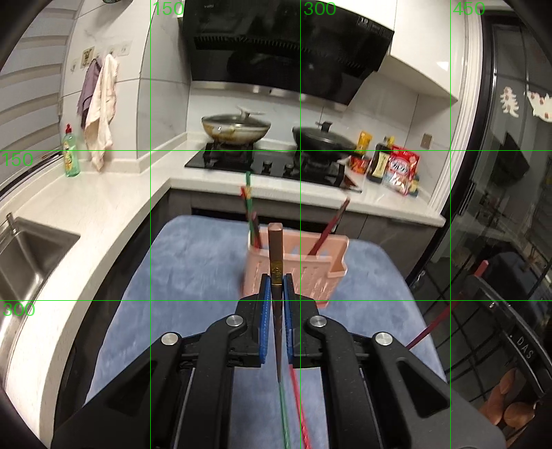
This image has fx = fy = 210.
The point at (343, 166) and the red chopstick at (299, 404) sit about 956 mm from each other.
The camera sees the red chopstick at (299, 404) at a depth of 241 mm.
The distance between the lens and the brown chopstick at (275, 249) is 101 mm.
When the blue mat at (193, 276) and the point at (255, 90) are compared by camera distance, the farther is the point at (255, 90).
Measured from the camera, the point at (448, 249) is 1912 mm away.
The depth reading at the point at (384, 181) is 1078 mm.
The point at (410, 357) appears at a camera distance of 51 mm.
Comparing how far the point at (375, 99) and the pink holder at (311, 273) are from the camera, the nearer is the pink holder at (311, 273).
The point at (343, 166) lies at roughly 964 mm from the camera.
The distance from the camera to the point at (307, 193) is 762 mm.
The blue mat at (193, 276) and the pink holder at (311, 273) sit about 249 mm from each other.
